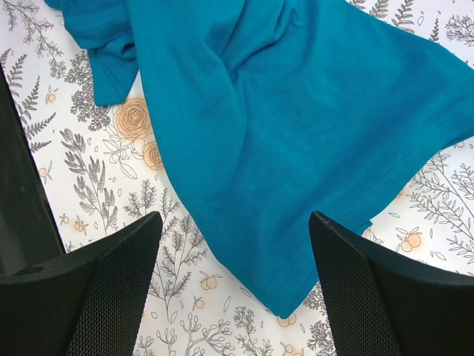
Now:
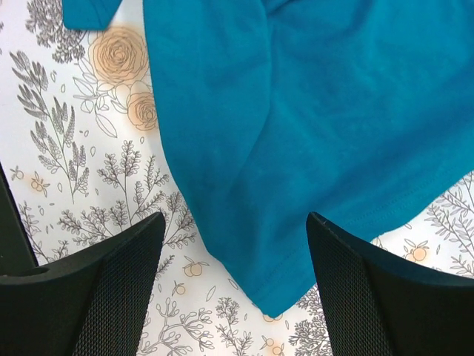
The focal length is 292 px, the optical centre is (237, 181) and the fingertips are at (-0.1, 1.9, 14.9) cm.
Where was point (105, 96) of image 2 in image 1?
[126, 149]
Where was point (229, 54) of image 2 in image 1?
[202, 95]
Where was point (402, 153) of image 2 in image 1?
[366, 150]
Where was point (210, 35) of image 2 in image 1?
[189, 86]
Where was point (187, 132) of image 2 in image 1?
[184, 159]
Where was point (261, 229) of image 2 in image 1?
[259, 234]
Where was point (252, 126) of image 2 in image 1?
[232, 146]
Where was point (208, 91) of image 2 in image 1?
[193, 125]
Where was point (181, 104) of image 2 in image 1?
[176, 138]
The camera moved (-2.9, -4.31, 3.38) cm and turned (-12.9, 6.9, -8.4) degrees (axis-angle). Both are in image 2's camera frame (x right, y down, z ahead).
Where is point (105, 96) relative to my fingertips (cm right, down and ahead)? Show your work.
Match in image 1: (126, 149)
Lens distortion: small
Corrected for the turn = (126, 149) rotated by (12.9, -6.9, 8.4) degrees = (87, 55)
Disparity in y = 55 - 96 = -41 px
Pixels from centre = 55 - 181 = -126 px
Depth = (focal length * move down - pixels from centre * move ahead) / disparity = (292 * (-4.31) - (-126) * 3.38) / (-41) = (-1258.52 - (-425.88)) / (-41) = -832.64 / (-41) = 20.3 cm
Right of the camera = (x - centre x) * depth / focal length = (105 - 237) * 20.3 / 292 = -9.2 cm
Down from the camera = (y - centre y) * depth / focal length = (96 - 181) * 20.3 / 292 = -5.9 cm
Offset = (right, down, depth) - fingertips = (-9.2, -5.9, 20.3) - (-0.1, 1.9, 14.9) = (-9.1, -7.8, 5.4) cm
Between the fingers? no
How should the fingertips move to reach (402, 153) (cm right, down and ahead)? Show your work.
Match in image 1: (366, 150)
Lens distortion: small
Corrected for the turn = (366, 150) rotated by (12.9, -6.9, 8.4) degrees = (338, 101)
Disparity in x = 338 - 402 = -64 px
Pixels from centre = 338 - 237 = 101 px
Depth = (focal length * move right - pixels from centre * move ahead) / disparity = (292 * (-2.9) - 101 * 3.38) / (-64) = (-846.8 - 341.38) / (-64) = -1188.18 / (-64) = 18.6 cm
Right of the camera = (x - centre x) * depth / focal length = (402 - 237) * 18.6 / 292 = 10.5 cm
Down from the camera = (y - centre y) * depth / focal length = (153 - 181) * 18.6 / 292 = -1.8 cm
Offset = (right, down, depth) - fingertips = (10.5, -1.8, 18.6) - (-0.1, 1.9, 14.9) = (10.6, -3.7, 3.7) cm
Between the fingers? no
